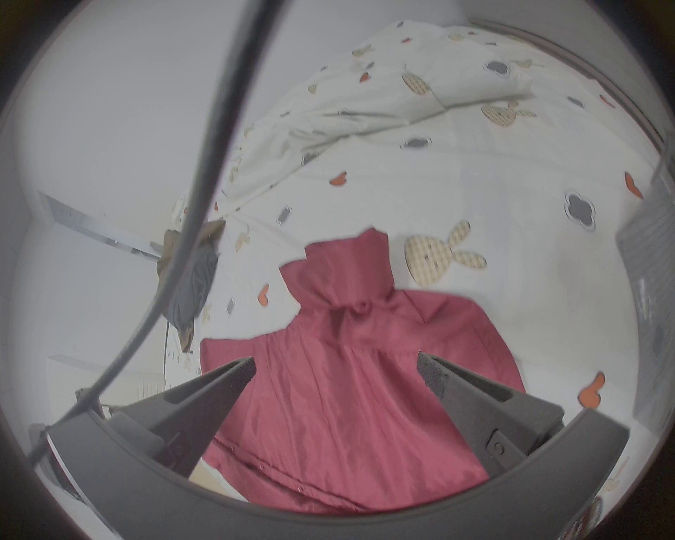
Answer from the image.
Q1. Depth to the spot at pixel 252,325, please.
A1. 32.5 cm

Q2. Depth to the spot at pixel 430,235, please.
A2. 18.8 cm

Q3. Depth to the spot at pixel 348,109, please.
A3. 26.9 cm

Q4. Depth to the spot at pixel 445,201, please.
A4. 18.7 cm

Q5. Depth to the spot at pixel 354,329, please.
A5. 19.6 cm

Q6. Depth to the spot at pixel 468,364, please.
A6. 12.3 cm

